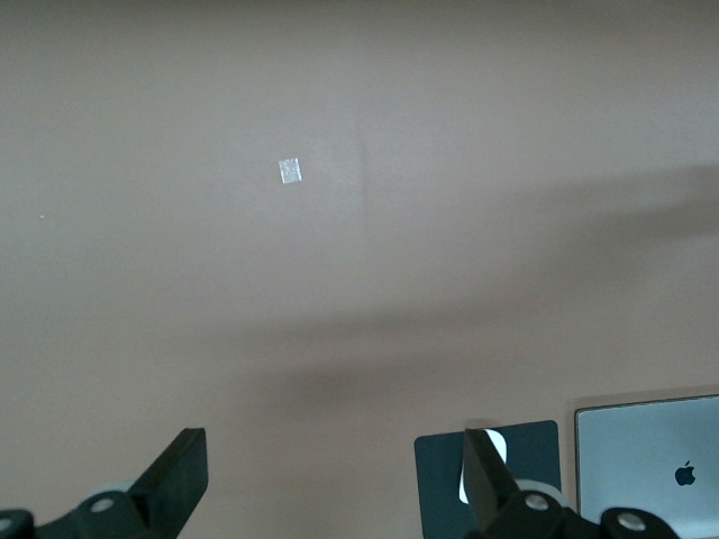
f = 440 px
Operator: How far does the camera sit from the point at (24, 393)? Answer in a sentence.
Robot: The point at (24, 393) is at a depth of 57.9cm.
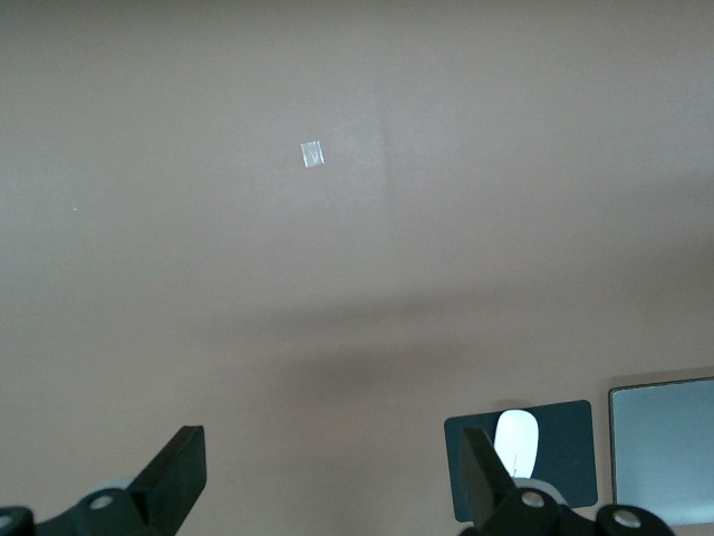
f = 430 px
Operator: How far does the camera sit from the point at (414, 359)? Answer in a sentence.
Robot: The point at (414, 359) is at a depth of 59.3cm.
